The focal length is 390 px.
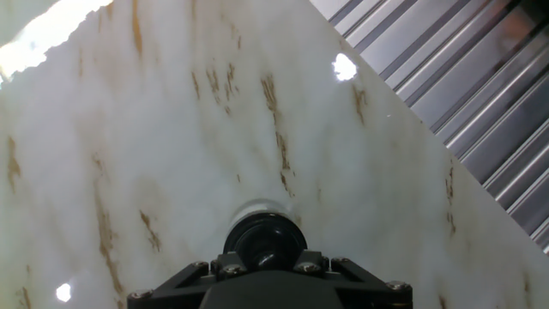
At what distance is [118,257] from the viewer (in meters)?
0.39

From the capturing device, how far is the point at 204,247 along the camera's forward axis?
0.39 meters

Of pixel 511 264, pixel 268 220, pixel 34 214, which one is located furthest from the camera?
pixel 511 264

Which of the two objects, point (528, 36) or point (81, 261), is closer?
point (81, 261)

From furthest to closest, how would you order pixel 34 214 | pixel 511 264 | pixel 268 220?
pixel 511 264 → pixel 34 214 → pixel 268 220

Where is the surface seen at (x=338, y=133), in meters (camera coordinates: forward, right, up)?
(0.408, 0.065, 0.018)

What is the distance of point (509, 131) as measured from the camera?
42.7cm

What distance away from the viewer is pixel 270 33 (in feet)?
1.33

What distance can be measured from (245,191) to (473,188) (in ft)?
0.80

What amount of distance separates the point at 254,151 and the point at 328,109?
0.09 m

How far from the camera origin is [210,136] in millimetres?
398

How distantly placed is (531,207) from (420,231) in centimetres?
12.9

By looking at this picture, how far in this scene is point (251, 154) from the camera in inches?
15.78

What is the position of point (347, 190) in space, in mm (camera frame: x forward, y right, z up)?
(407, 75, -42)

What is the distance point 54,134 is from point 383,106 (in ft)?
1.10

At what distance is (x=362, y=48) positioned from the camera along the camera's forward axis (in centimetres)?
41.5

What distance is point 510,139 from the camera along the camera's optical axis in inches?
16.79

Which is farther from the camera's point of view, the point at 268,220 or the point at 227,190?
the point at 227,190

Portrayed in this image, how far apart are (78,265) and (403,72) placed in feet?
1.27

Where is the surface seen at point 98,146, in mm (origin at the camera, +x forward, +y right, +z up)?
(389, -179, 5)

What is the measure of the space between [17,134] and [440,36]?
1.468ft

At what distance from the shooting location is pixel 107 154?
389 millimetres
